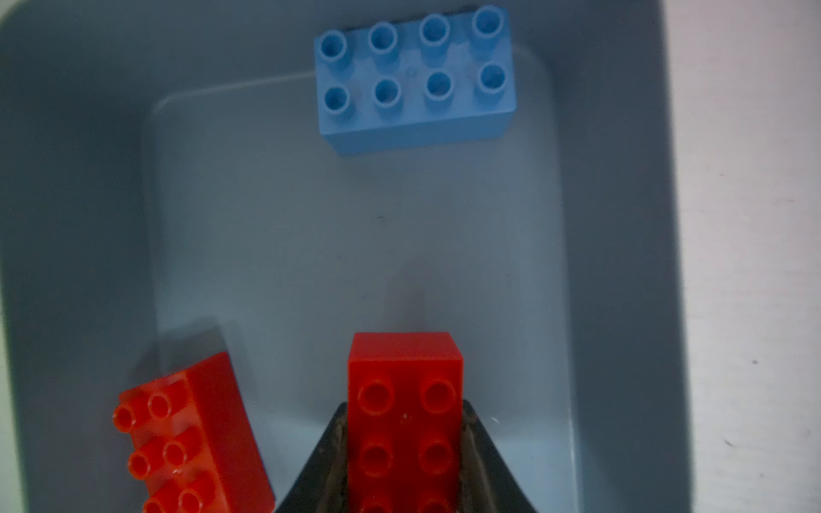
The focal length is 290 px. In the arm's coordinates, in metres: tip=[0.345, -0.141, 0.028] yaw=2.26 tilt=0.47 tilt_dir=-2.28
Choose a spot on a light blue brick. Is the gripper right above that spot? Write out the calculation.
Light blue brick: at (415, 75)
Going straight down, the gripper lands at: (406, 415)
Offset right in the picture ≈ 0.004 m
Offset up in the picture ≈ 0.103 m
Picture right, in the arm's axes = (cos(yaw), sin(yaw)) = (cos(2.26), sin(2.26)) = (-0.636, 0.772)
Picture up, in the arm's axes = (-sin(yaw), cos(yaw)) = (-0.772, -0.636)
Move = offset right × picture right + offset up × picture up = 0.004 × (-0.636, 0.772) + 0.103 × (-0.772, -0.636) = (-0.082, -0.062) m
Target = tip + move = (0.345, -0.141) + (-0.082, -0.062) = (0.263, -0.203) m
Length of the move = √((-0.082)² + (-0.062)²) = 0.103 m
Lined up (within 0.02 m)? 0.103 ≥ 0.02, so no
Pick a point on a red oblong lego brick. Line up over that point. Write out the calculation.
Red oblong lego brick: at (405, 400)
Going straight down, the gripper lands at: (406, 415)
Offset right in the picture ≈ 0.002 m
Offset up in the picture ≈ 0.013 m
Picture right, in the arm's axes = (cos(yaw), sin(yaw)) = (cos(2.26), sin(2.26)) = (-0.636, 0.772)
Picture up, in the arm's axes = (-sin(yaw), cos(yaw)) = (-0.772, -0.636)
Move = offset right × picture right + offset up × picture up = 0.002 × (-0.636, 0.772) + 0.013 × (-0.772, -0.636) = (-0.011, -0.007) m
Target = tip + move = (0.345, -0.141) + (-0.011, -0.007) = (0.334, -0.148) m
Length of the move = √((-0.011)² + (-0.007)²) = 0.013 m
Lined up to begin with (within 0.02 m)? 0.013 < 0.02, so yes
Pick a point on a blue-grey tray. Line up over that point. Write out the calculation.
Blue-grey tray: at (75, 223)
Going straight down, the gripper lands at: (406, 415)
Offset right in the picture ≈ -0.117 m
Offset up in the picture ≈ 0.061 m
Picture right, in the arm's axes = (cos(yaw), sin(yaw)) = (cos(2.26), sin(2.26)) = (-0.636, 0.772)
Picture up, in the arm's axes = (-sin(yaw), cos(yaw)) = (-0.772, -0.636)
Move = offset right × picture right + offset up × picture up = -0.117 × (-0.636, 0.772) + 0.061 × (-0.772, -0.636) = (0.027, -0.129) m
Target = tip + move = (0.345, -0.141) + (0.027, -0.129) = (0.372, -0.270) m
Length of the move = √(0.027² + (-0.129)²) = 0.132 m
Lined up to begin with (within 0.02 m)? 0.132 ≥ 0.02, so no
